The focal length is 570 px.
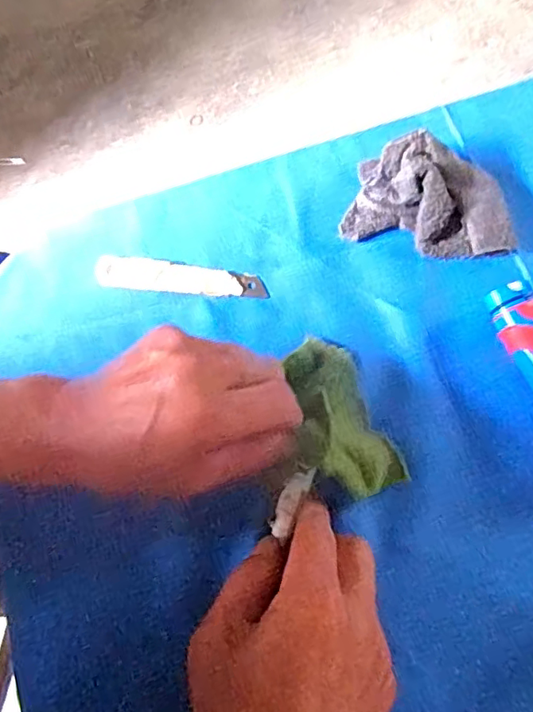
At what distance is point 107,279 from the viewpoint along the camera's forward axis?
394 millimetres

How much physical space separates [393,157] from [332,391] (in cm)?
17.6

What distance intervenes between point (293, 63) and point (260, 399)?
125.7 centimetres

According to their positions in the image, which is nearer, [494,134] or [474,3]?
[494,134]

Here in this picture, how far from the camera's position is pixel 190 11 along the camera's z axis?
1483 mm

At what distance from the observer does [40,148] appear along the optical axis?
1.262 meters

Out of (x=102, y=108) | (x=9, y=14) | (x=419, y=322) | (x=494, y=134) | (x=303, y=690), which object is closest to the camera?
(x=303, y=690)

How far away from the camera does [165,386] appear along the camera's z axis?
0.909 ft

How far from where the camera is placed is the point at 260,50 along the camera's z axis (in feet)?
4.439

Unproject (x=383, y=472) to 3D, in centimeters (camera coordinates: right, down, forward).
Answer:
(6.8, 6.8, 33.0)

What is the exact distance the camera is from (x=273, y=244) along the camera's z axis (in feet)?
1.336

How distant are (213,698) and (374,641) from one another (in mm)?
74

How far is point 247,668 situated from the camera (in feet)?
0.776

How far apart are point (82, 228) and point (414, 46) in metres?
1.241

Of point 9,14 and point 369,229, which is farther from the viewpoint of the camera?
point 9,14

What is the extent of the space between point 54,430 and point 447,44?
1.440m

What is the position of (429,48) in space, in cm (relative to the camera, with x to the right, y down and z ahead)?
(39.0, -73.6, 136.0)

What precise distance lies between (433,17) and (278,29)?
1.246 ft

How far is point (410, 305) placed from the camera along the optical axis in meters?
0.387

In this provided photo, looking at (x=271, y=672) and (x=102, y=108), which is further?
(x=102, y=108)

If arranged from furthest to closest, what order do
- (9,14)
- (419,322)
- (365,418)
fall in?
(9,14), (419,322), (365,418)

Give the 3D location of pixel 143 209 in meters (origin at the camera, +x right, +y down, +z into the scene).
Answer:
(-0.091, -0.108, 0.419)

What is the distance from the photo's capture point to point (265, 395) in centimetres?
28.6
